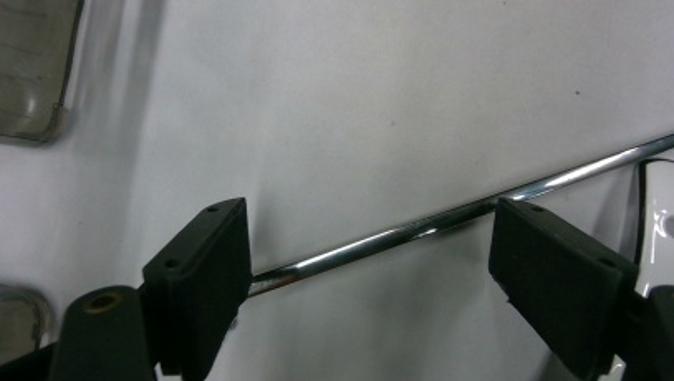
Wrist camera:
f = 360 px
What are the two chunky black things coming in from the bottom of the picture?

They are the fingers of the gripper.

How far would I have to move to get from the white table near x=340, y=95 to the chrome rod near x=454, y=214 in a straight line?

5.0 centimeters

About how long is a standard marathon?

About 42 kilometres, or 26 miles

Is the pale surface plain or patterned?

Plain, with a few tiny dark specks

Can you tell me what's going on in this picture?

Two black gripper fingers are positioned around a thin, shiny metal rod on a pale surface, with parts of other objects showing at the edges.

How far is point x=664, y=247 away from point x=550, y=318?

5.0 centimeters

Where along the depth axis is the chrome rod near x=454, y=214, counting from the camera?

10.8 centimeters

